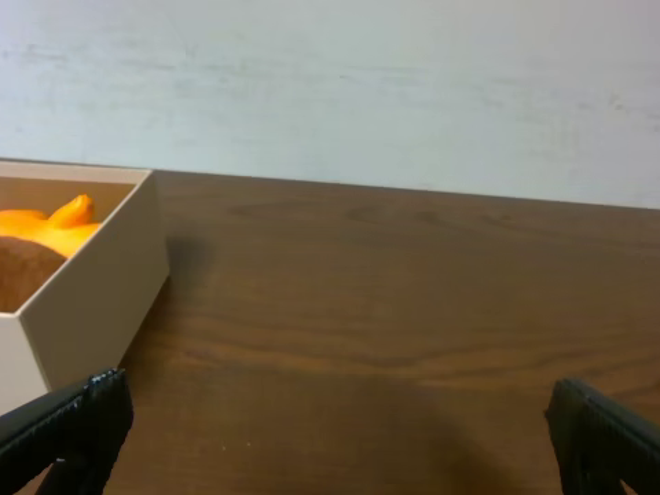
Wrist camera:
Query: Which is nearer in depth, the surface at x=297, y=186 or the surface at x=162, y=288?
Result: surface at x=162, y=288
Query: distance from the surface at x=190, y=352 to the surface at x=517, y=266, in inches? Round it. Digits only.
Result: 13
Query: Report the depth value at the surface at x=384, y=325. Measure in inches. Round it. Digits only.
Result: 15
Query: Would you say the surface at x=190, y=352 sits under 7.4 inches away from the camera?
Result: no
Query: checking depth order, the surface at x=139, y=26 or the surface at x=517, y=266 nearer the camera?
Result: surface at x=517, y=266
